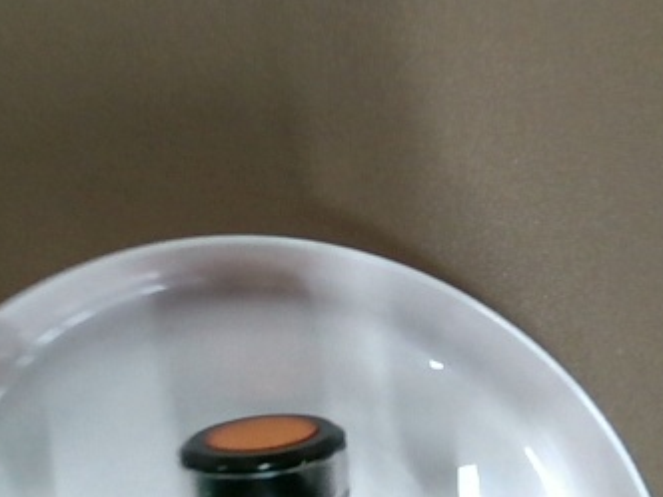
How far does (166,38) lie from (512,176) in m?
0.082

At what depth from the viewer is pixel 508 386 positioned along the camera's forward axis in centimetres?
16.5

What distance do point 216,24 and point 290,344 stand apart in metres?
0.071

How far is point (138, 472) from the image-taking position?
0.169 meters

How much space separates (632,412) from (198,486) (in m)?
0.100

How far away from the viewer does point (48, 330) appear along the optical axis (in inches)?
6.26

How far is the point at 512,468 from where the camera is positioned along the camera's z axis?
6.65 inches

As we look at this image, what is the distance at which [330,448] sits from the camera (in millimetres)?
144

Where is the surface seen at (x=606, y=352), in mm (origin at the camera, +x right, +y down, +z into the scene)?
(62, 24, 175)

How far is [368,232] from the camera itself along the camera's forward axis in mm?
173

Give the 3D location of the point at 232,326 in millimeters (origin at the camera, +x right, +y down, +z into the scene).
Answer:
(-21, 17, 165)

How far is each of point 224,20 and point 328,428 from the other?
90 mm

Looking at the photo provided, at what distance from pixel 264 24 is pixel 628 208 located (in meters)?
0.090

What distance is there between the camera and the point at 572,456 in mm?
165

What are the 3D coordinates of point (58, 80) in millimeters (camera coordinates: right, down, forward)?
(-60, -37, 171)

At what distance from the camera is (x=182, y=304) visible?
163mm

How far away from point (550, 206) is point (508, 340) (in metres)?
0.034

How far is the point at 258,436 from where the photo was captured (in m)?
0.150
